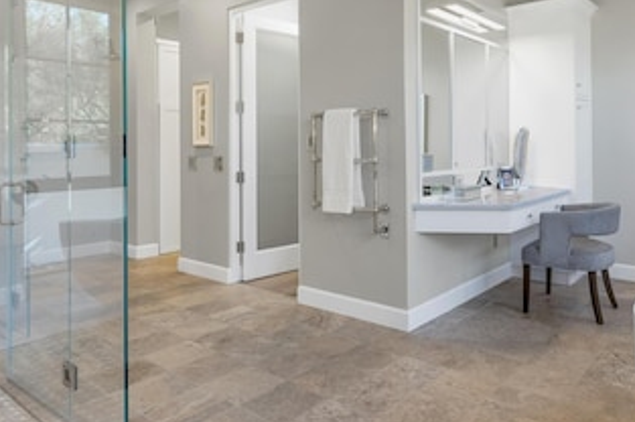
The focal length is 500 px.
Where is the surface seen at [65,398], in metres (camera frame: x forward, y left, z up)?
(2.48, 1.03, -0.77)

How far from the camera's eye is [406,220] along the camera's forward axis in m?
3.18

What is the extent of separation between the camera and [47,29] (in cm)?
268

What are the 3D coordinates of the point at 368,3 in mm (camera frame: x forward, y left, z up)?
(3185, -355, 1395)

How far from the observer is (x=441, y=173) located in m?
3.52

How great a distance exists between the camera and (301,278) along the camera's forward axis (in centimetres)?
387

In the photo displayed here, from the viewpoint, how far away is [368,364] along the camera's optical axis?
2.81 m

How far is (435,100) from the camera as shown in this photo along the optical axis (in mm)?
3444

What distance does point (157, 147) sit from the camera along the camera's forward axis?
571cm

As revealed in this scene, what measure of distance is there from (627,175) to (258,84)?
3365 millimetres

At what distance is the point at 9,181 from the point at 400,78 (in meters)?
2.27

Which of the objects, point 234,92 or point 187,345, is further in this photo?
point 234,92

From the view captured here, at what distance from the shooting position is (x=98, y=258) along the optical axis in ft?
7.94

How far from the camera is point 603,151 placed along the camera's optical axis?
13.0 feet

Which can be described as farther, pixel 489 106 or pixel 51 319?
pixel 489 106

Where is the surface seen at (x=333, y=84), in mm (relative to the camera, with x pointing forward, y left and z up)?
(3497, -143, 914)

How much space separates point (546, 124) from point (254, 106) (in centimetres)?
253

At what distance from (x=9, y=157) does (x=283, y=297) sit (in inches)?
79.0

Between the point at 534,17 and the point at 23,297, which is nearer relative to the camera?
the point at 23,297

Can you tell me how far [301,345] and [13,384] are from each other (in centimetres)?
139

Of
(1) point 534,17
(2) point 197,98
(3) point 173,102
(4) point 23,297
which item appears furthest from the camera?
(3) point 173,102

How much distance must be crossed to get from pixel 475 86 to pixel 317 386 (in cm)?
257

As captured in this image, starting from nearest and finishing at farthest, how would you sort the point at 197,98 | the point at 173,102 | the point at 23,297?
the point at 23,297 → the point at 197,98 → the point at 173,102
